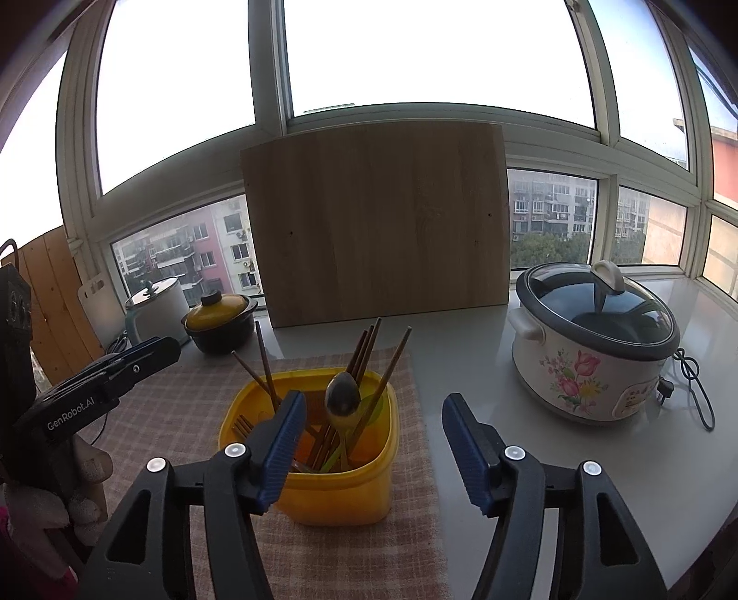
How much greater is the camera distance to the point at (529, 178) than to the fork located at (241, 427)?
(1) 88.7 centimetres
(2) 41.6 centimetres

2

How much greater is the camera distance to the point at (532, 185) than to the yellow tub located at (341, 489)?
(1) 199.8 centimetres
(2) 99.0 centimetres
(3) 49.0 centimetres

3

How much greater is the camera distance to the point at (192, 225) than to the point at (558, 345)?
(1) 72.0 centimetres
(2) 35.9 centimetres

2

Can you tell how far the point at (152, 304) is from the camera?
(1) 50.6 centimetres
(2) 97.6 centimetres

1

Please determine how far apart the yellow tub located at (341, 489) and the fork located at (241, 427) are.
(1) 11.4 centimetres
(2) 22.6 centimetres

1

Measure the point at (532, 185) to the point at (401, 141), straight line.
(1) 13.3 centimetres
(2) 7.3 centimetres
(3) 24.3 centimetres
(4) 44.5 centimetres

4

Report the depth value at the point at (401, 141).
(1) 171.5 centimetres
(2) 88.9 centimetres
(3) 330.7 centimetres
(4) 46.1 centimetres

4

What depth would a depth sensor at the camera report for the point at (195, 139)?
(1) 101.3 centimetres
(2) 48.5 centimetres
(3) 23.2 centimetres

2

